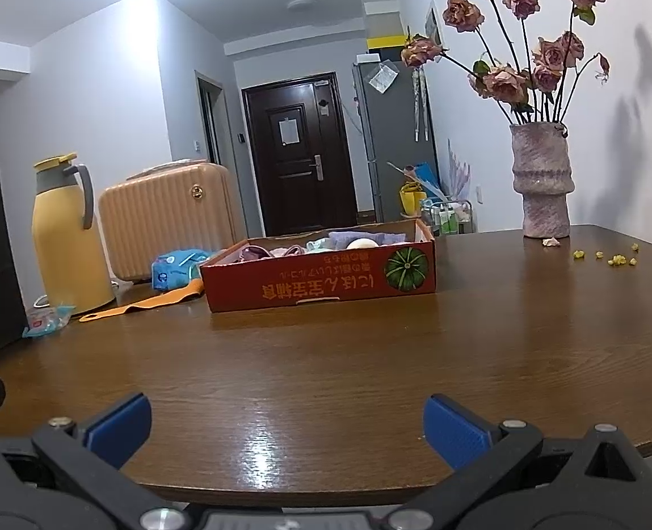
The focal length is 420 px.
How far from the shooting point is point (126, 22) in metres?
2.751

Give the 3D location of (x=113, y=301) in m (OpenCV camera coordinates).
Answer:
(-0.435, 0.069, 0.789)

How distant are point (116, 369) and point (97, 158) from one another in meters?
3.172

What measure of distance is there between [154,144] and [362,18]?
2.955 metres

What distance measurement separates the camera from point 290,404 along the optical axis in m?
0.326

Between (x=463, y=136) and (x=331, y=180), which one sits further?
(x=331, y=180)

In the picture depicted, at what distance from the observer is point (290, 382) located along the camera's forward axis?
0.365m

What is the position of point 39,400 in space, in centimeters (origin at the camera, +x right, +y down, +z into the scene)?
(-31.1, 14.3, 36.5)

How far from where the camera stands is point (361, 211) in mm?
5159

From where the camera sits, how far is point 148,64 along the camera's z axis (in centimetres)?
281.8

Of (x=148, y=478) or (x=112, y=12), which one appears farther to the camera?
(x=112, y=12)

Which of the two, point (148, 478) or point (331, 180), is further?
point (331, 180)

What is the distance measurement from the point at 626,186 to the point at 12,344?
125.8cm

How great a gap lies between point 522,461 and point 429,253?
484 mm

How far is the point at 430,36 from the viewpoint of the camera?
7.765ft

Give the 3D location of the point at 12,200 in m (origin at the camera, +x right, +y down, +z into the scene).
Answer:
(-2.893, -0.676, 3.123)

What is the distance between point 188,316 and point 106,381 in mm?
208

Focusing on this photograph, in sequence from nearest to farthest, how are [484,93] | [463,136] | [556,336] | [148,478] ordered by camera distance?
[148,478] → [556,336] → [484,93] → [463,136]

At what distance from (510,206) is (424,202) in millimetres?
1135

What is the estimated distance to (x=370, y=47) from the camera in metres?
3.239

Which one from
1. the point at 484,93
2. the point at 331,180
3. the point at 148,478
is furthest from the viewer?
the point at 331,180

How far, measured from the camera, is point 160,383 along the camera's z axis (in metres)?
0.389

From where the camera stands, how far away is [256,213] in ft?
16.584
